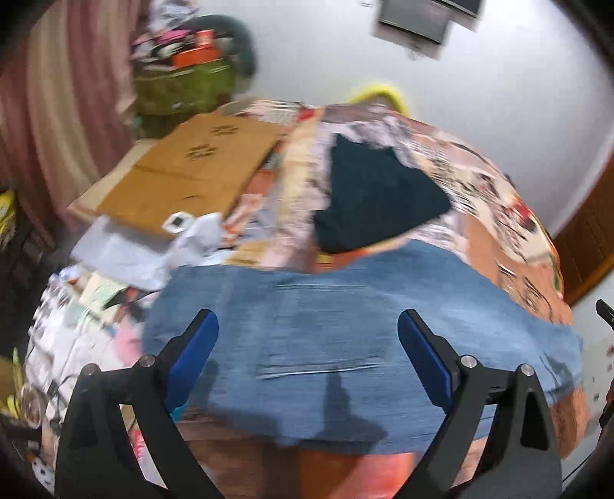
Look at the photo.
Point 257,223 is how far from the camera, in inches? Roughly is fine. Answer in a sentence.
Looking through the camera, point 257,223 is about 18 in away.
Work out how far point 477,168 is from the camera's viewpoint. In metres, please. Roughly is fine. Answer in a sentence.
The camera is separated from point 477,168 by 0.60 m.
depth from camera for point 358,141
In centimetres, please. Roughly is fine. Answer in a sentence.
The camera sees point 358,141 at a depth of 61 cm.
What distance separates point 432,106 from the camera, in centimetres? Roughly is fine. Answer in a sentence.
The camera sees point 432,106 at a depth of 116 cm.
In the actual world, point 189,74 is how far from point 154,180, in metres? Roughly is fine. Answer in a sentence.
The direct distance between point 189,74 and point 154,180 works out to 0.95 m.
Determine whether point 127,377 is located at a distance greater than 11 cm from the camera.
no
